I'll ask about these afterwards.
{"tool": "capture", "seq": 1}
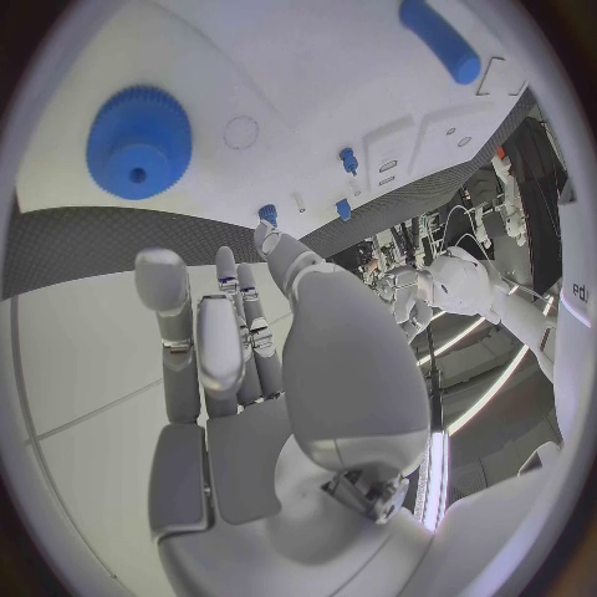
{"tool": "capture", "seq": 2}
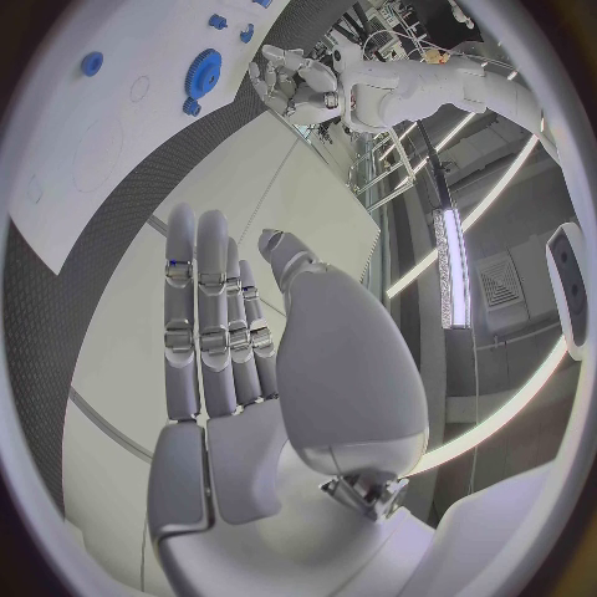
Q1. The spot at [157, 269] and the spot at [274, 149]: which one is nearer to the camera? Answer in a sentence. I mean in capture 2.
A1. It's the spot at [157, 269].

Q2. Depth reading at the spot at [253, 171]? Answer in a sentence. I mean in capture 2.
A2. The spot at [253, 171] sits about 1.04 m away.

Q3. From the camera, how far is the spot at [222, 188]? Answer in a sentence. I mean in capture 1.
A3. It's about 0.14 m away.

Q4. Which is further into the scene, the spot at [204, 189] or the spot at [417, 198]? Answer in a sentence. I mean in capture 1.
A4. The farther one is the spot at [417, 198].

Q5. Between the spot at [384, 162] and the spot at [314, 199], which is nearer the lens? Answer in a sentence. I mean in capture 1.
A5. That's the spot at [384, 162].

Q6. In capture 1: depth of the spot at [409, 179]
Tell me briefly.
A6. Around 0.22 m.

